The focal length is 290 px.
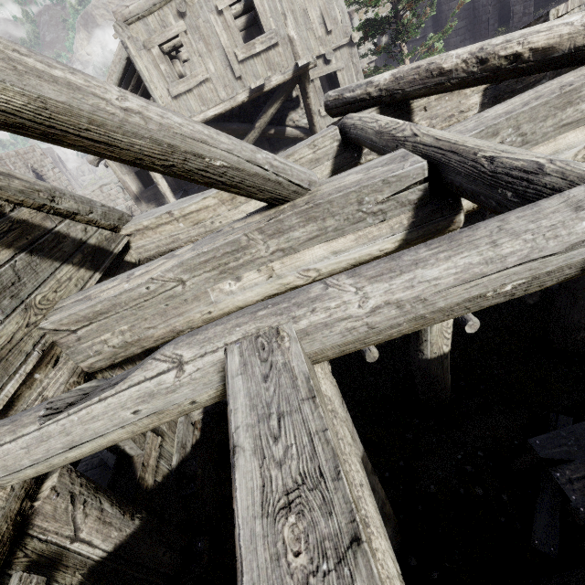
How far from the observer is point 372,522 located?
118 cm

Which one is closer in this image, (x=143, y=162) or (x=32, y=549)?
(x=143, y=162)

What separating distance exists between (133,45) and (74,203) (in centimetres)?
772

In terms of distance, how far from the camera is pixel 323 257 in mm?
2914

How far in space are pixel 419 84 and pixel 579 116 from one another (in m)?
2.01

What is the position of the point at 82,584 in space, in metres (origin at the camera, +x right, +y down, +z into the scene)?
(-1.82, 2.53, 2.54)

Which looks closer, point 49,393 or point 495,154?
point 495,154

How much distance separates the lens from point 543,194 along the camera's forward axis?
165 cm

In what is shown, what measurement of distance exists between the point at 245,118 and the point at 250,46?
302 centimetres

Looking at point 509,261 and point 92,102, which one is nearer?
point 509,261

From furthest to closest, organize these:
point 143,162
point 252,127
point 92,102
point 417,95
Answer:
1. point 252,127
2. point 417,95
3. point 143,162
4. point 92,102

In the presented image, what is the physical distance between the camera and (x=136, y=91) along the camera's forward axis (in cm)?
1387

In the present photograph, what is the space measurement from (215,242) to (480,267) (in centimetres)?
221

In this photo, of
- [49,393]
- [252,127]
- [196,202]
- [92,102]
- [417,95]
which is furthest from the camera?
[252,127]

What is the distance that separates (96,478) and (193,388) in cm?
540

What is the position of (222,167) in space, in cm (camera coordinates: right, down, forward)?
(-55, -99, 231)

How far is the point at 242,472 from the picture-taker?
1.04m

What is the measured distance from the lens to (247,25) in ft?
50.4

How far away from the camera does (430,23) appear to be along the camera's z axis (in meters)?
22.4

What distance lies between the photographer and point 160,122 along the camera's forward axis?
6.43 ft

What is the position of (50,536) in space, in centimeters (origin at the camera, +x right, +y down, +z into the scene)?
(-200, 201, 242)

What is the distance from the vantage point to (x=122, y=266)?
4.80 m

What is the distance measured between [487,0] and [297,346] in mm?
29165
